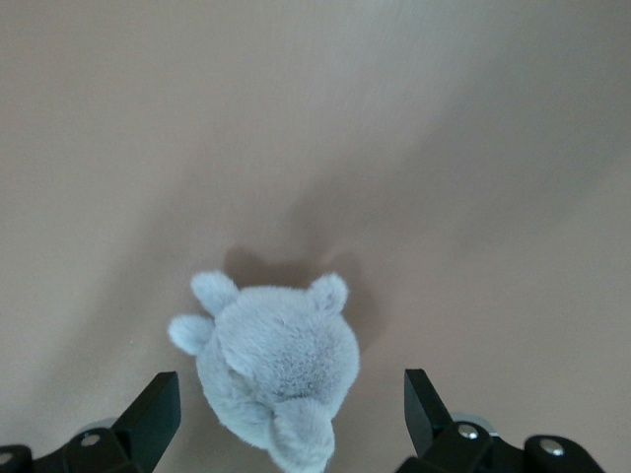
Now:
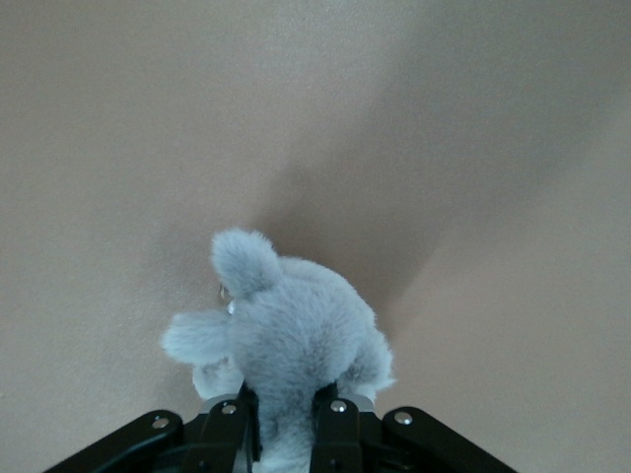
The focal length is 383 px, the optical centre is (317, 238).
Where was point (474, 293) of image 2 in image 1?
[517, 304]
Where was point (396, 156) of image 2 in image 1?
[467, 189]
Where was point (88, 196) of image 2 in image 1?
[230, 193]
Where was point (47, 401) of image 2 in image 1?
[168, 350]
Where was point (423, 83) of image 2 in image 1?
[494, 137]
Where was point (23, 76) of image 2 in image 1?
[202, 103]
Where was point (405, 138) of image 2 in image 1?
[476, 176]
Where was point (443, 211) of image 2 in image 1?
[498, 235]
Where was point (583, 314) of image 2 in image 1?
[606, 333]
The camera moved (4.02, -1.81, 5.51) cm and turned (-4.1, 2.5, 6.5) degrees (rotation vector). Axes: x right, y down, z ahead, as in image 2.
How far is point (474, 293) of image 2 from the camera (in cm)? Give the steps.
Match in image 1: (517, 304)
Lens distortion: small
Corrected for the turn = (517, 304) rotated by (4.1, -2.5, -6.5) degrees = (499, 254)
Shift in y = 254 - 293 = -39 px
Pixels from centre = 254 - 238 = 16 px
Depth = (focal length * move down - pixels from centre * move ahead) / shift = (383 * (-1.81) - 16 * 5.51) / (-39) = (-693.23 - 88.16) / (-39) = -781.39 / (-39) = 20.0 cm
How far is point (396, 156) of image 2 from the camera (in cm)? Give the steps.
Match in image 1: (467, 189)
Lens distortion: small
Corrected for the turn = (467, 189) rotated by (4.1, -2.5, -6.5) degrees = (442, 146)
Shift in x = 442 - 396 = 46 px
Pixels from centre = 442 - 317 = 125 px
Depth = (focal length * move right - pixels from centre * move ahead) / shift = (383 * 4.02 - 125 * 5.51) / 46 = (1539.66 - 688.75) / 46 = 850.91 / 46 = 18.5 cm
